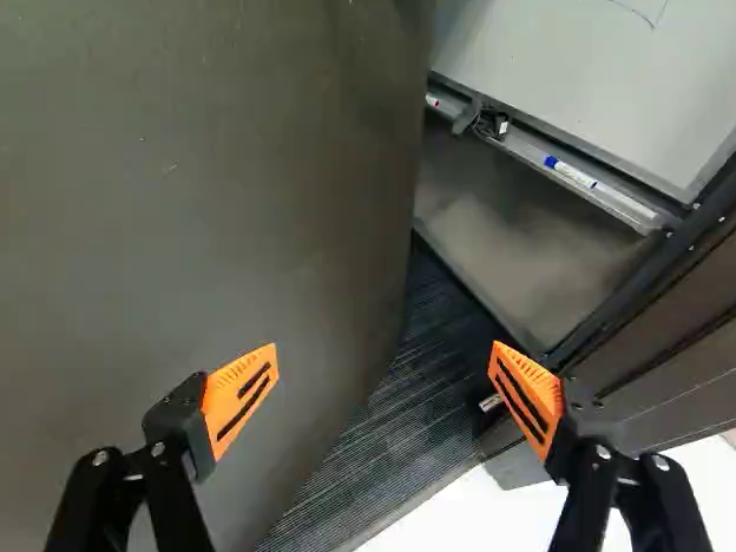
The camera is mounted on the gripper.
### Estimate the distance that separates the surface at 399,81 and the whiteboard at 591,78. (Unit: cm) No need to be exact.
45

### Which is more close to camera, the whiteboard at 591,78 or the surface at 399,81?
surface at 399,81

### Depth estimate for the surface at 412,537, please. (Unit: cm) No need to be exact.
72

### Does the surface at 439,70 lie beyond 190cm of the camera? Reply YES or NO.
NO.

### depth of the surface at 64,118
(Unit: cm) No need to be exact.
14

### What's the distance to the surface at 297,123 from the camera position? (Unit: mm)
256

